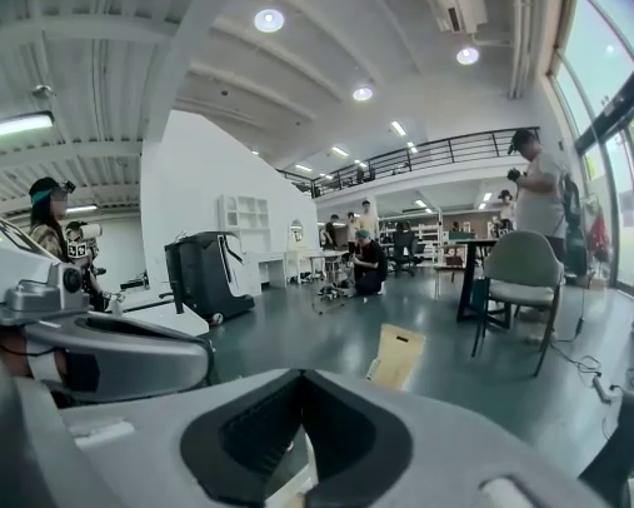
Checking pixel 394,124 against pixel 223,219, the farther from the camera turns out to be pixel 394,124.
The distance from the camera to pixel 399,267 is 4.42 m.
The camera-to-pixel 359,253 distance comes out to 2.88 m.
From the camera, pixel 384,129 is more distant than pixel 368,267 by 3.84 m.
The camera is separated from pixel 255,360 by 1.17 m.
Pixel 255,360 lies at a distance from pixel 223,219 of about 2.73 m.
